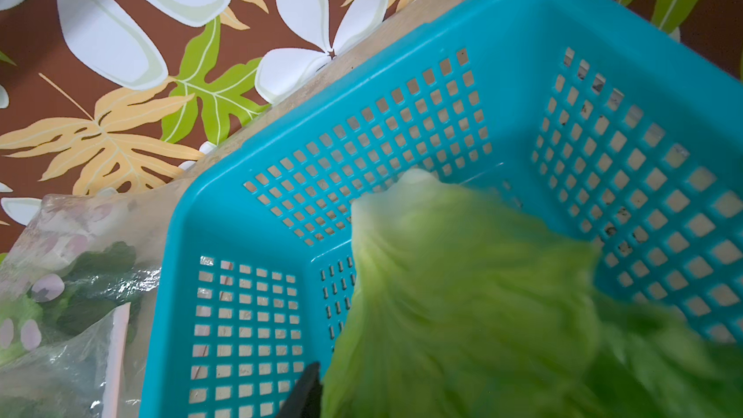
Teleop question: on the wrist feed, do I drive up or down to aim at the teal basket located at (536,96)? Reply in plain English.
Up, toward the teal basket.
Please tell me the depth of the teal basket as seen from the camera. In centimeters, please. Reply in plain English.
It's 17.6 cm away.
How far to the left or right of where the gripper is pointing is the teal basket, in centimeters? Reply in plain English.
9.6 cm right.
